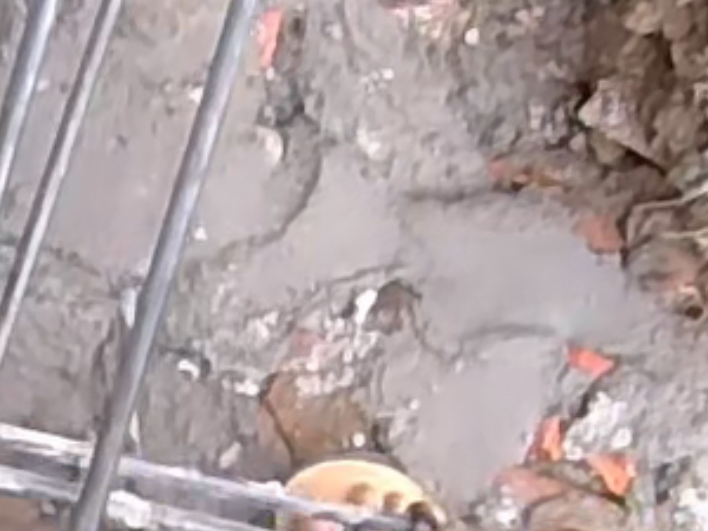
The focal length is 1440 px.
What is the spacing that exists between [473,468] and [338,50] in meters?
0.326

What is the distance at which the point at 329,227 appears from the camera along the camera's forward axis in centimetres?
105.0

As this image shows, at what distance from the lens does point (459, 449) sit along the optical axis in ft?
3.469

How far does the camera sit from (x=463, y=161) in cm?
111.4

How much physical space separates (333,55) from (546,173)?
0.199m

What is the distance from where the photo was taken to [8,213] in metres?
1.008

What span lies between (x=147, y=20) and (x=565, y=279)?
1.209 feet

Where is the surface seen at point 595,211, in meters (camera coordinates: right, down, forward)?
(0.190, -0.043, 1.142)

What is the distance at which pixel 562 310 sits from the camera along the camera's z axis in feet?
3.582

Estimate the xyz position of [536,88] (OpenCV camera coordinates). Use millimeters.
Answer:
(144, -140, 1139)

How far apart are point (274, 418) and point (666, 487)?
301 millimetres

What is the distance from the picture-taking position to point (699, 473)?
109.4cm

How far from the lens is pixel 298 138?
1.058 meters

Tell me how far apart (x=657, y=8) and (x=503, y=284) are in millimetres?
225

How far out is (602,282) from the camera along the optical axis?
111.2 cm

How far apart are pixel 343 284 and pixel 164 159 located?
15.9 centimetres

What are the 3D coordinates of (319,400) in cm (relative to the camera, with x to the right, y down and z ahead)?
(-2.5, 9.6, 103.5)

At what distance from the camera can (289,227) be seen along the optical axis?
3.394 feet
